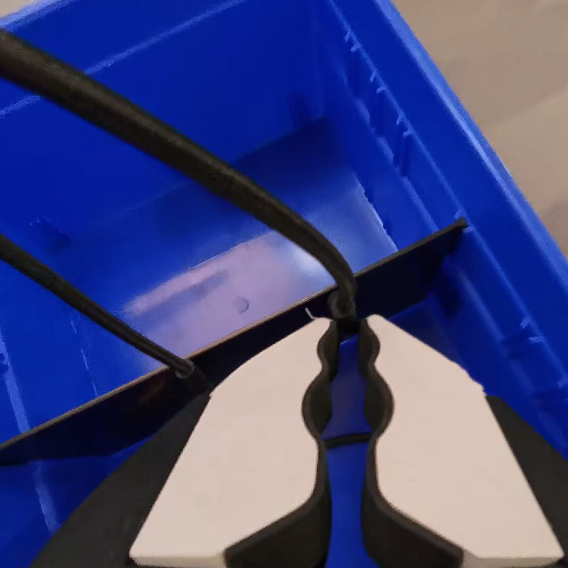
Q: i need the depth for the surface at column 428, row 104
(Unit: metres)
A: It's about 0.156 metres away.
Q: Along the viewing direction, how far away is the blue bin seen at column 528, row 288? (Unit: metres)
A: 0.131 metres or so.
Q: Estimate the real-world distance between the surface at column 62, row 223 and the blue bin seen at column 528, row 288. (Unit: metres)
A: Best guess: 0.249 metres.
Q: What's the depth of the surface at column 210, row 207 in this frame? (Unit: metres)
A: I'd estimate 0.273 metres.
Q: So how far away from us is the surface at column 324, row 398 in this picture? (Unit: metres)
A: About 0.098 metres from the camera.
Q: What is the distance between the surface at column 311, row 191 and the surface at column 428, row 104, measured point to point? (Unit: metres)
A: Approximately 0.111 metres.
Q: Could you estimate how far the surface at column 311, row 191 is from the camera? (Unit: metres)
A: Maybe 0.262 metres.
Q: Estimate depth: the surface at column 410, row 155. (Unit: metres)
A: That's 0.183 metres.
